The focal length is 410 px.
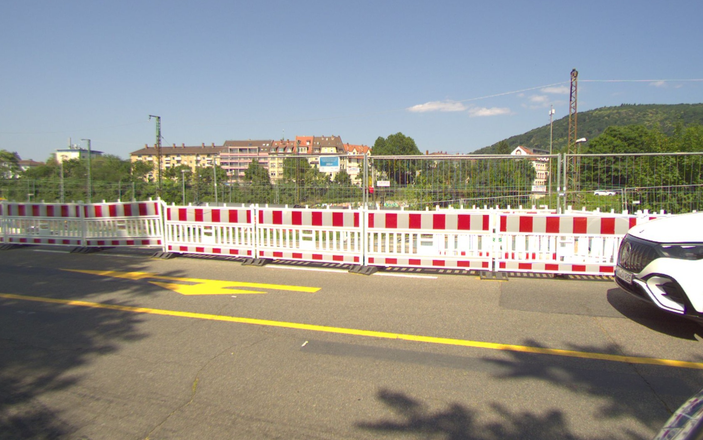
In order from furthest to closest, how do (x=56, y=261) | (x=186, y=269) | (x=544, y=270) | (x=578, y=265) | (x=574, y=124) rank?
(x=574, y=124), (x=56, y=261), (x=186, y=269), (x=544, y=270), (x=578, y=265)

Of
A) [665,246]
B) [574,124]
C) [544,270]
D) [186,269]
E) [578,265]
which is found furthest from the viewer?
[574,124]

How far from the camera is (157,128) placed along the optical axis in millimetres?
53268

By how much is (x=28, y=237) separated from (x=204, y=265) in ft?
25.1

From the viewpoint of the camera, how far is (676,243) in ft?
13.6

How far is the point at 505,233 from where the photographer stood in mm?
7063

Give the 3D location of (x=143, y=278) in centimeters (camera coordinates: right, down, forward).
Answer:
(-334, 91, 671)

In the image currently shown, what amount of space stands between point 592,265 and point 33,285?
8.65m

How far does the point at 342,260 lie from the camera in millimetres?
7314

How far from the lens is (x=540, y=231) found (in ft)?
22.3

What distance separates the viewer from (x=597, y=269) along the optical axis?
259 inches

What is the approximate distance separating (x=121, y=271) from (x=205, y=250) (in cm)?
151

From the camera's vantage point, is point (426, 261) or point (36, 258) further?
point (36, 258)

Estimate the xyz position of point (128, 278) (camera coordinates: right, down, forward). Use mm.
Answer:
(-3659, 917, 6861)

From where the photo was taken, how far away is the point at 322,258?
7414 mm

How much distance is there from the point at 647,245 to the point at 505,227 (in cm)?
228

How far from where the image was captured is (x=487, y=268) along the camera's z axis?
7091 mm

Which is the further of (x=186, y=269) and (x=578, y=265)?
(x=186, y=269)

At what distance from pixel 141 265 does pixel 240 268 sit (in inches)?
75.8

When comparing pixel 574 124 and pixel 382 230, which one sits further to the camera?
pixel 574 124

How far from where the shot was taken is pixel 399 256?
741cm

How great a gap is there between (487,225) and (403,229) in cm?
149

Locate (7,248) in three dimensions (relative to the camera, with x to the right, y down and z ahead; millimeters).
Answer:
(-7877, 628, 9585)
